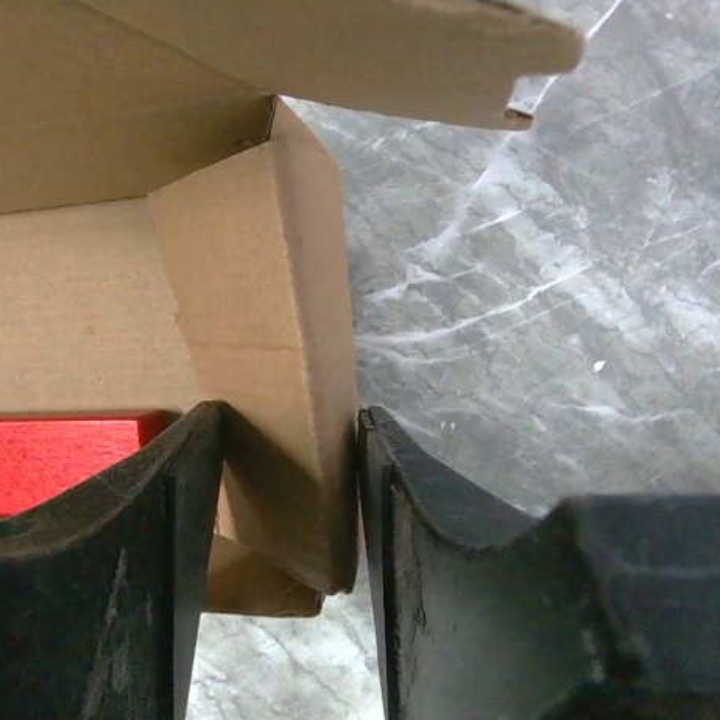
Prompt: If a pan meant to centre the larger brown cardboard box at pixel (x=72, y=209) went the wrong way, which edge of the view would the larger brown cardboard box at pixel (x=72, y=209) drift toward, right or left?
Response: left

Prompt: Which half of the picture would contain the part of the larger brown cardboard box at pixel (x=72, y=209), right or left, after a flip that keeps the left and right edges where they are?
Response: left

